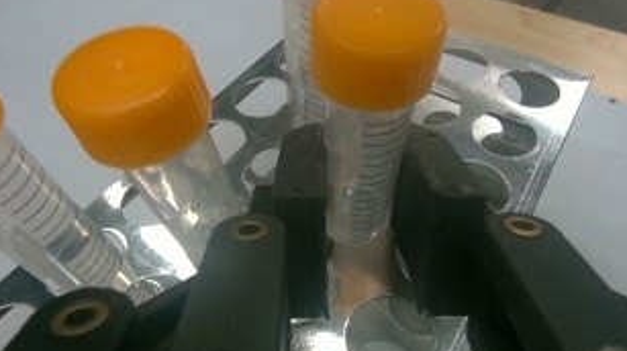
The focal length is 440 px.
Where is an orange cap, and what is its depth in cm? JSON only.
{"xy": [131, 96], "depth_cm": 5.9}
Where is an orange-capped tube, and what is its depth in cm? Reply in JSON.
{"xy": [378, 15], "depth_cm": 5.8}
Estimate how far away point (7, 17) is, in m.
0.316
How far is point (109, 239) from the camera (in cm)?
11.0
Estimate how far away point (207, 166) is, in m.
0.079
